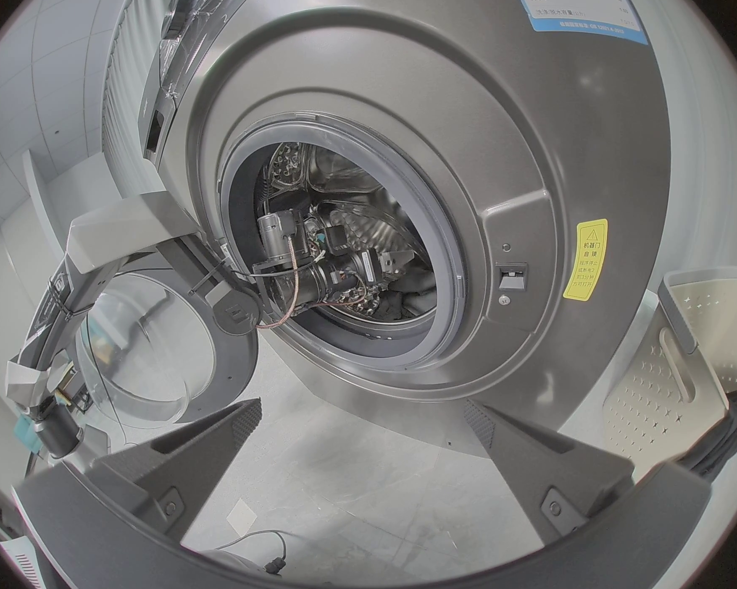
What margin of depth does point (291,198) have over point (225,166)?
1. 27.2 centimeters 2. 15.4 centimeters

1

is point (475,361) behind point (333,216) depth-wise
1. Yes 2. No

2

between point (241,178) and point (335,490) which is further from camera
1. point (335,490) 2. point (241,178)

1

What depth does the camera see point (414,214) at?
1. 20.2 centimeters 2. 13.9 centimeters

2

